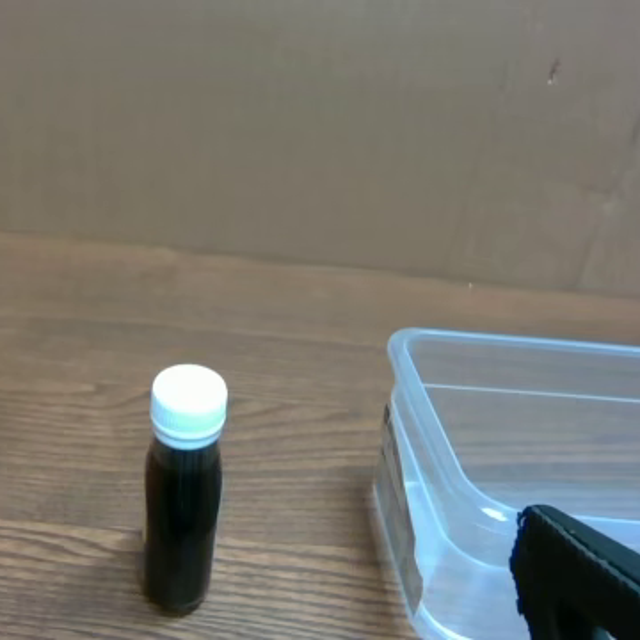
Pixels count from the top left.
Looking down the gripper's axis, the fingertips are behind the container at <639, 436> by 20.3 centimeters.
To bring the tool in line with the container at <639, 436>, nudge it right.
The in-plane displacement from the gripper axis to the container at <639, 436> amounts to 23.8 centimeters right and 13.8 centimeters down.
